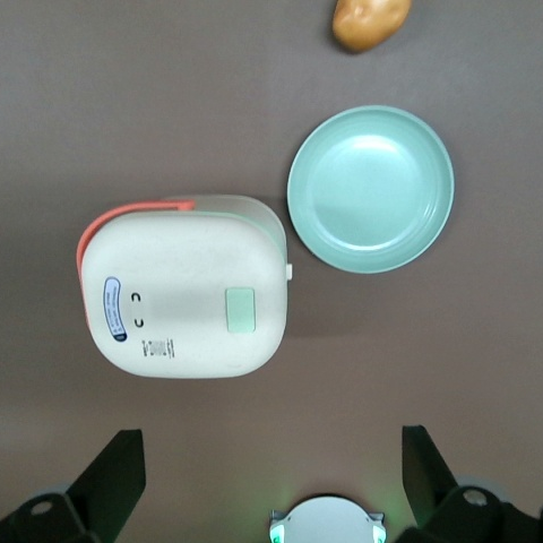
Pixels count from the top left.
1. If the cooker were nudged toward the picture's centre line, which way would it travel, left or right?
(A) left
(B) right
B
2. If this photo were cropped to just its right half, would most of the cooker survive the crop?
(A) no
(B) yes
A
